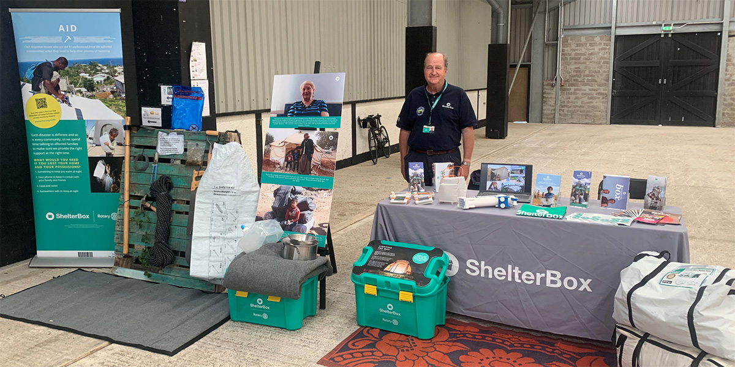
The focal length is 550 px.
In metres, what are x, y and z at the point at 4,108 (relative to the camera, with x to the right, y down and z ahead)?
(-2.69, -0.56, 4.11)

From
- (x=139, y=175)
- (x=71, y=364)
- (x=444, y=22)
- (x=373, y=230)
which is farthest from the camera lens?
(x=444, y=22)

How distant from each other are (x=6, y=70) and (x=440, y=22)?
32.7 feet

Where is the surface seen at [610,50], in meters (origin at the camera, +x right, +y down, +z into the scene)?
(7.40, -4.06, 16.89)

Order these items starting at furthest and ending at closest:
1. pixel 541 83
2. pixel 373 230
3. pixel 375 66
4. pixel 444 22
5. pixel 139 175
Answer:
pixel 541 83 > pixel 444 22 > pixel 375 66 > pixel 139 175 > pixel 373 230

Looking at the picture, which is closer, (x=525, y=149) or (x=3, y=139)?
(x=3, y=139)

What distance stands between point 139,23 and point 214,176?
1403 millimetres

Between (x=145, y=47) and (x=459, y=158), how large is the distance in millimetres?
2460

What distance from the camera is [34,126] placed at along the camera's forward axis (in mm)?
4133

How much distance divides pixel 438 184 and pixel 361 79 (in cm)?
620

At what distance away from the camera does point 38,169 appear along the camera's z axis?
4.20 meters

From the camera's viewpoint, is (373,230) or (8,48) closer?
(373,230)

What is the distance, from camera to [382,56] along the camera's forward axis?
10070 mm

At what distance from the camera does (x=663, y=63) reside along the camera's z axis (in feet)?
53.6

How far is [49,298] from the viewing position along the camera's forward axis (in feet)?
11.7

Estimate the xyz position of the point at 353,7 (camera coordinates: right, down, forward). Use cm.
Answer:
(-22, -286, 897)

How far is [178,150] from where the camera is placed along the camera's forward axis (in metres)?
3.87

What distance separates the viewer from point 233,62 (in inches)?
252

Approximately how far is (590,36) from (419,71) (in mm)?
10770

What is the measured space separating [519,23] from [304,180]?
16431mm

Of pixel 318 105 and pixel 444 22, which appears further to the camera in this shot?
pixel 444 22

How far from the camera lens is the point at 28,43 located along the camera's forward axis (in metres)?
4.05

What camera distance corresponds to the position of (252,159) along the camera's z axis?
22.5 ft
